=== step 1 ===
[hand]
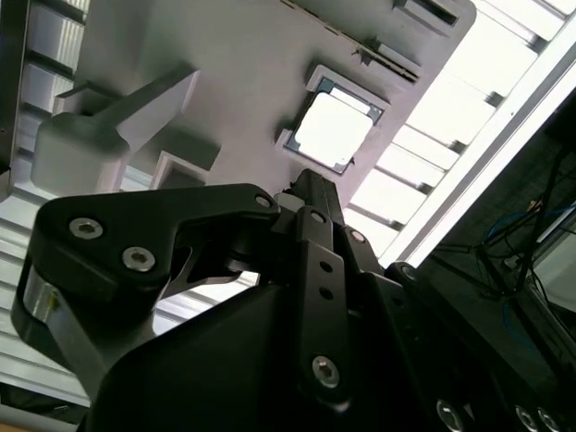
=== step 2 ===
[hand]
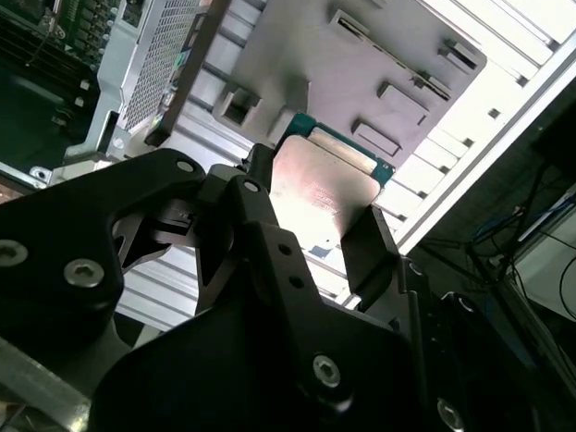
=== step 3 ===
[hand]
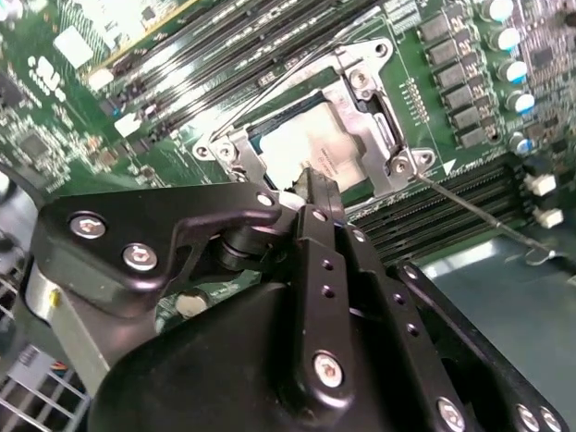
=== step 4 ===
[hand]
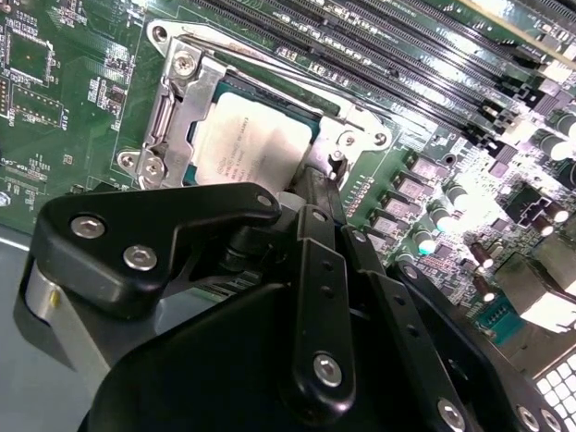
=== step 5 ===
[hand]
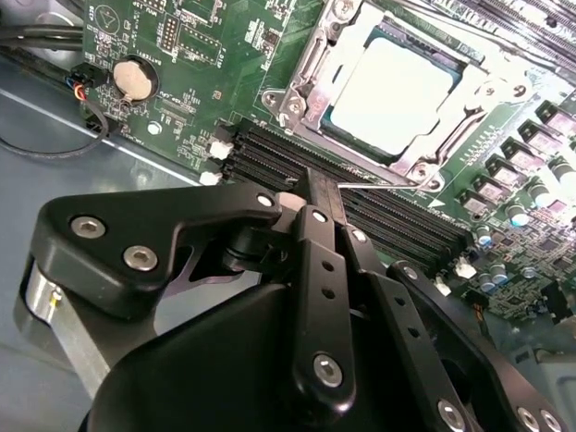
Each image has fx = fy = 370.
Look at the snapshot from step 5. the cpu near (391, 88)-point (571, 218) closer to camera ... cpu near (391, 88)
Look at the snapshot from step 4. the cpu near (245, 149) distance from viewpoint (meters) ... 0.149
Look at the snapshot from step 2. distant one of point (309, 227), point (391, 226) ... point (391, 226)
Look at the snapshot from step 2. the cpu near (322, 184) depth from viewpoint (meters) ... 0.146
